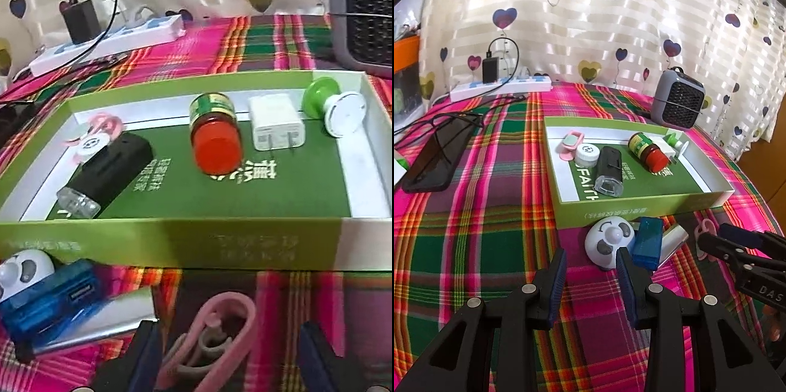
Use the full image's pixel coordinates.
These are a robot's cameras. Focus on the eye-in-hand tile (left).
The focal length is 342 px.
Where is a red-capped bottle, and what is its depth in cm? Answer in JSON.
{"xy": [216, 133], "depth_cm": 18.3}
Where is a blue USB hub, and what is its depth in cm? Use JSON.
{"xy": [52, 310], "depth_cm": 14.0}
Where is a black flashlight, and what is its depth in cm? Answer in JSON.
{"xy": [107, 177], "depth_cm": 19.3}
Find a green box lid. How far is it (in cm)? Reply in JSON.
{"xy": [174, 249], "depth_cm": 15.2}
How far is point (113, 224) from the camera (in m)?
0.143
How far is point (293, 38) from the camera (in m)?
0.363
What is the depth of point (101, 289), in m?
0.154
